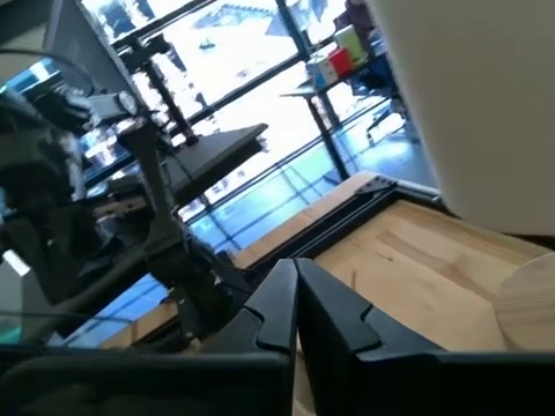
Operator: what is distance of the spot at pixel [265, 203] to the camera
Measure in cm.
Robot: 324.1 cm
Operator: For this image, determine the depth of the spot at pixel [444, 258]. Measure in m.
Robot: 0.489 m
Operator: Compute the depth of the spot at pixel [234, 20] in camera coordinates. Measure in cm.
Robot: 337.7 cm
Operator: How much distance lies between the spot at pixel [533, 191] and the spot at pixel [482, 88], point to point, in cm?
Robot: 6.6 cm
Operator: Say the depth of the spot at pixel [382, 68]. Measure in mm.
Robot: 2783 mm
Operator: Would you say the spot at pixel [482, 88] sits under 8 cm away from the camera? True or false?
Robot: false
